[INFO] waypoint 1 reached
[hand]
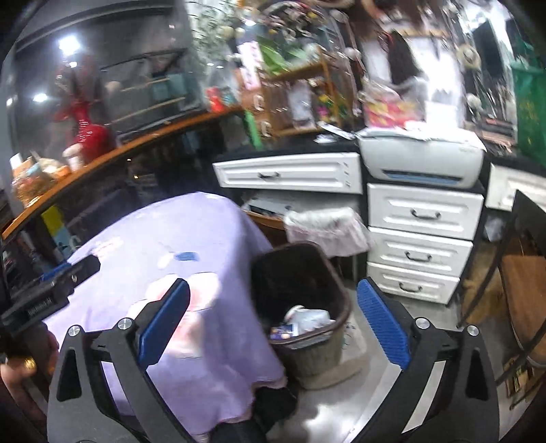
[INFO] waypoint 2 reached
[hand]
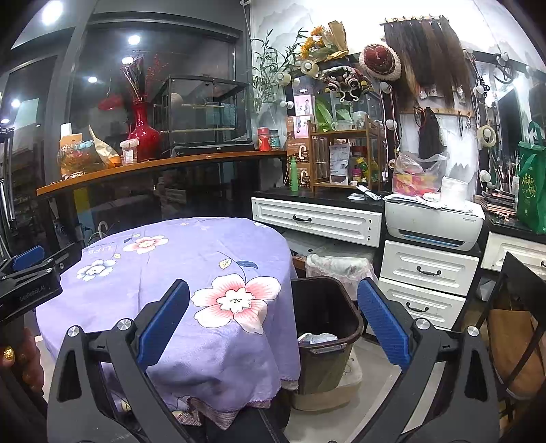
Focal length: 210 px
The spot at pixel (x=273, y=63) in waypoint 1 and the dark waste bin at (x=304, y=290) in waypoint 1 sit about 37.9 inches from each other.
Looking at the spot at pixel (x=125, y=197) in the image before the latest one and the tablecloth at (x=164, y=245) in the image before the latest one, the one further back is the spot at pixel (x=125, y=197) in the image before the latest one.
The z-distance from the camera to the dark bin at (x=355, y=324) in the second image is 18.4 inches.
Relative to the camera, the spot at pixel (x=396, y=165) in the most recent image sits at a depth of 27.6 inches.
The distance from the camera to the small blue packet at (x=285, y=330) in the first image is 21.8 inches.
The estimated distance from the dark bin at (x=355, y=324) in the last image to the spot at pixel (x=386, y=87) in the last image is 43.0 inches.
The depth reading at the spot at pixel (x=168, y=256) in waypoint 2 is 20.0 inches.
